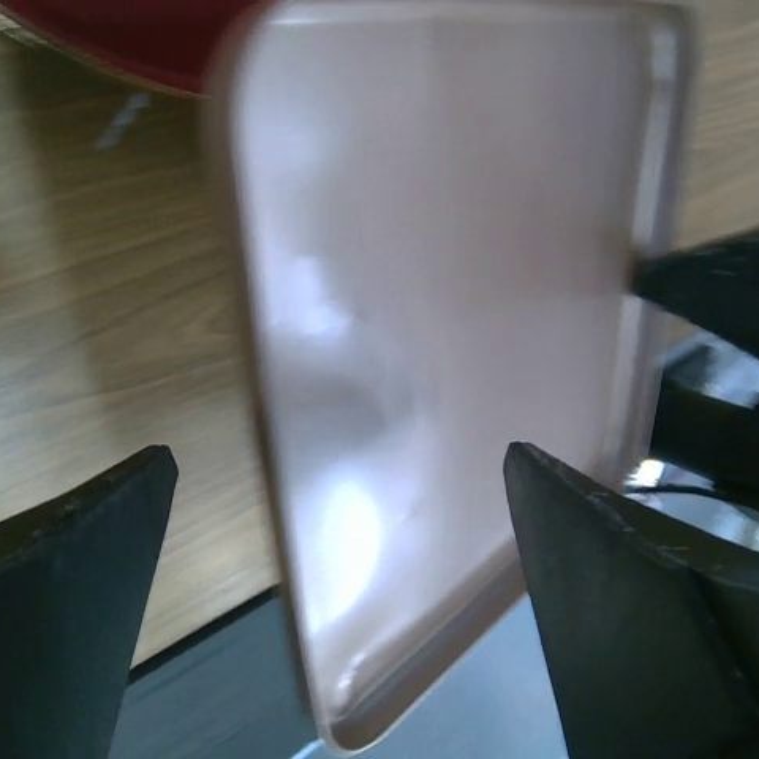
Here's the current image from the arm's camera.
Input: Check the distance from my fingertips to the metal tray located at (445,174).
a. 0.15 metres b. 0.04 metres c. 0.08 metres d. 0.29 metres
Output: c.
